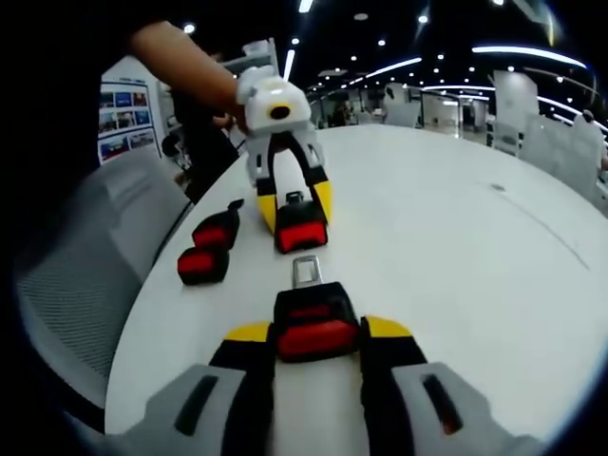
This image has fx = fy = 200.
1. Roughly how far is the spot at pixel [289, 86] from the spot at pixel [415, 273] in the actual scene (cm)? Number only.
22.8
2. Is it the case that the spot at pixel [345, 399] lies farther from the camera than the spot at pixel [402, 205]?
No
3. Tell me which of the spot at pixel [289, 86] and the spot at pixel [195, 308] sits nearer to the lens.
spot at pixel [195, 308]
